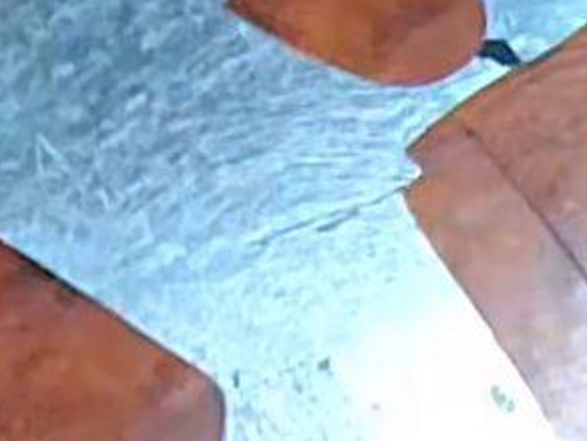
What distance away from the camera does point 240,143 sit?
59.6 cm

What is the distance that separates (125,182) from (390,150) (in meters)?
0.12

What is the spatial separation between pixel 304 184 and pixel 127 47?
12.1 centimetres

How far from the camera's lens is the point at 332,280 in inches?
21.83

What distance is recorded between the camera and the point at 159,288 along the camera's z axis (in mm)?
567

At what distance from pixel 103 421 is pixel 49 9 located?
22.2 cm

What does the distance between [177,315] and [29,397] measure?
70 mm

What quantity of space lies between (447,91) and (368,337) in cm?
12.6

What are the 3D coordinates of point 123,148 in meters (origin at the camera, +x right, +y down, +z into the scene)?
(-0.077, -0.033, 0.605)

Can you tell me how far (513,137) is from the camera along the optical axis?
56.6 centimetres

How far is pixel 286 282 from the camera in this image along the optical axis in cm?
55.7

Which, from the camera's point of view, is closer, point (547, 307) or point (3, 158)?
point (547, 307)

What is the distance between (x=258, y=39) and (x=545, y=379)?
8.75 inches

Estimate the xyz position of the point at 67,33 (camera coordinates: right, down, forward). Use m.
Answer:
(-0.109, -0.091, 0.643)

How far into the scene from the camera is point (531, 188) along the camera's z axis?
0.55 m

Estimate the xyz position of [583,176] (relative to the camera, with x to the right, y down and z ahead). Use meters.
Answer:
(0.128, -0.020, 0.549)

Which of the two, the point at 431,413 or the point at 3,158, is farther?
the point at 3,158

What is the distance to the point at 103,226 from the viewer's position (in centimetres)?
58.6

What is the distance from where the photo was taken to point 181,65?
24.56 inches

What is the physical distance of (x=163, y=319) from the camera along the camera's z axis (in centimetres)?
55.9
